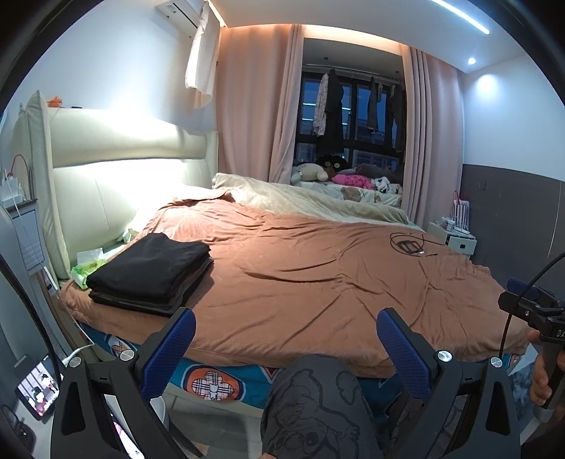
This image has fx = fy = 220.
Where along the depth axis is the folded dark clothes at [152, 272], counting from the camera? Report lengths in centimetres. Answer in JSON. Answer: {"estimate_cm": 42.5}
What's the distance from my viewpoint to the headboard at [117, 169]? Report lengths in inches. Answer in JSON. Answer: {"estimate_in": 29.1}
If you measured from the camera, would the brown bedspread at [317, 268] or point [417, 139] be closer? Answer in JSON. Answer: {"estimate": "brown bedspread at [317, 268]"}
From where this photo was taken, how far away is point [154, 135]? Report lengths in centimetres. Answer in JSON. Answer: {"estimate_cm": 95.8}
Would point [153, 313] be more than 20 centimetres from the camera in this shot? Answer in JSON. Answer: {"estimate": true}
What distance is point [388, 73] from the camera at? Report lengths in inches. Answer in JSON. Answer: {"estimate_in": 69.8}
